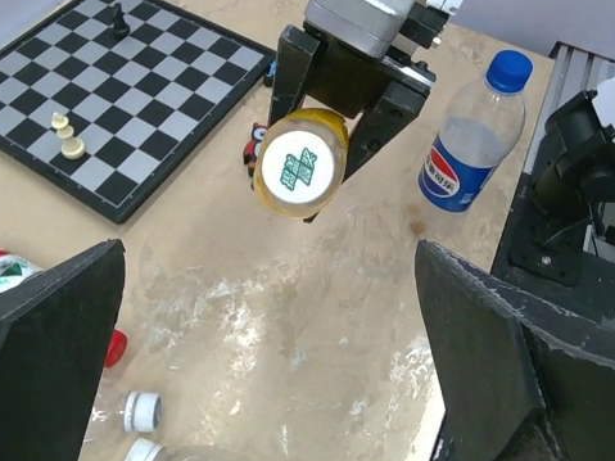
Suppose a radar at the camera lens pinged once. Would the echo off the white cap at [143, 405] arrive after the echo off the yellow bottle at [303, 152]?
A: no B: yes
Answer: B
When the wrist drifts left in the image from above the yellow bottle at [303, 152], is it going away from or toward the white cap at [143, 405]?
A: toward B: away from
Answer: A
To shift the view from the yellow bottle at [303, 152] toward the white cap at [143, 405], should the camera pan right or left?
A: left B: right
Answer: A
A laser rangefinder at the camera fires one pulse that strikes both the yellow bottle at [303, 152] and the white cap at [143, 405]. Does the reflection off the yellow bottle at [303, 152] come back later?
A: yes B: no
Answer: B
